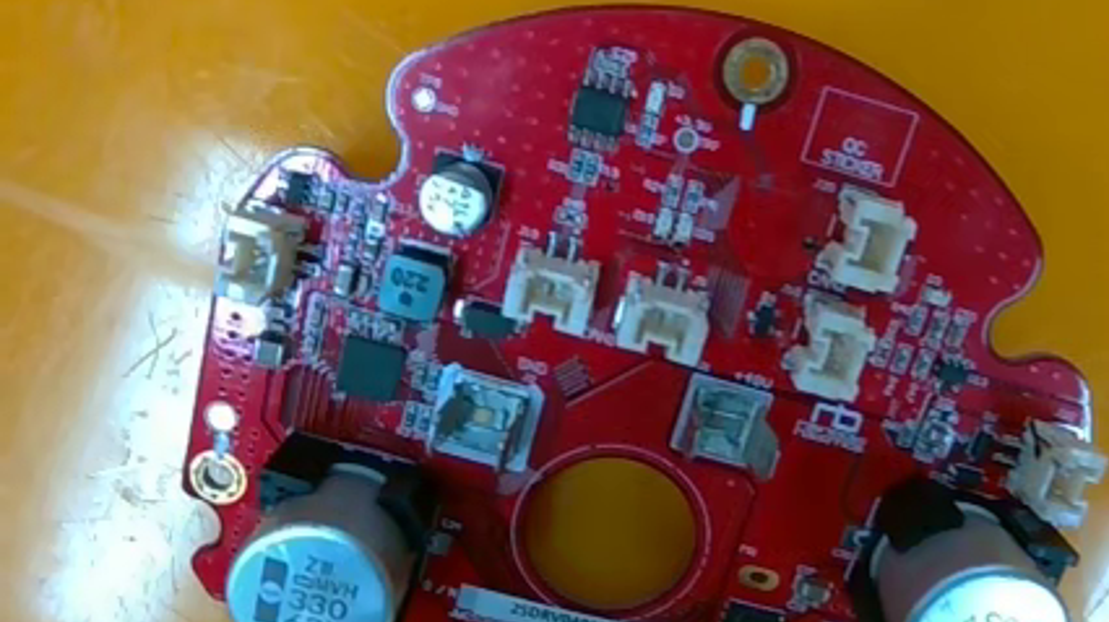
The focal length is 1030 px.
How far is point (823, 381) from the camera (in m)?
0.10
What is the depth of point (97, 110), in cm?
10.8
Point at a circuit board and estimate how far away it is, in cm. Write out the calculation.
Location: (779, 284)
Opposite edges: (238, 213), (867, 528)
Size in the image = sqrt((867 - 238)**2 + (528 - 213)**2) = 703 px
True size ~ 7.1 cm
Distance = focal length * true size / size in the image = 1030 * 7.1 / 703 = 10.4 cm
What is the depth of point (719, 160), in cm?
9.8
